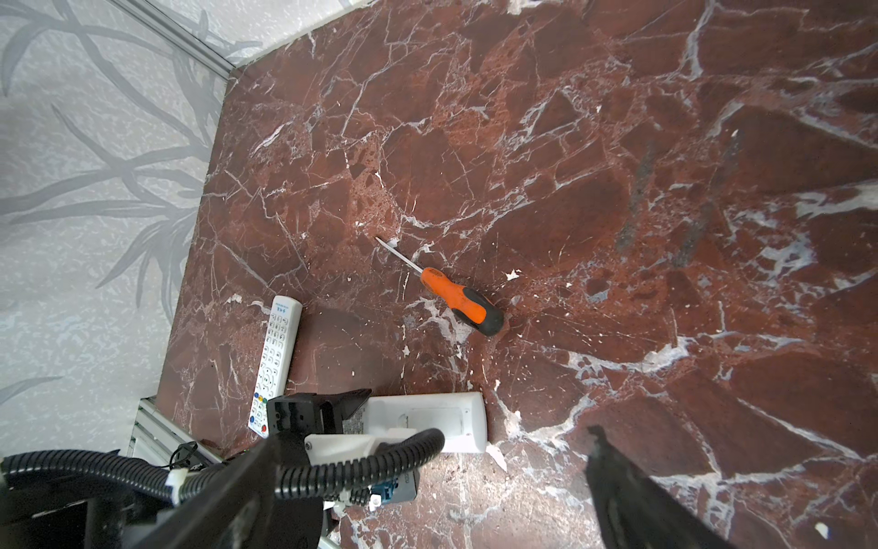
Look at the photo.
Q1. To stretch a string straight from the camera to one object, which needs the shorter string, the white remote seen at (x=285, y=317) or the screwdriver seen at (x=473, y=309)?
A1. the screwdriver

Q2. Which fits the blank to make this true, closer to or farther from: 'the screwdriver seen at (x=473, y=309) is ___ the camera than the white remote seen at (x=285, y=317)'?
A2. closer to

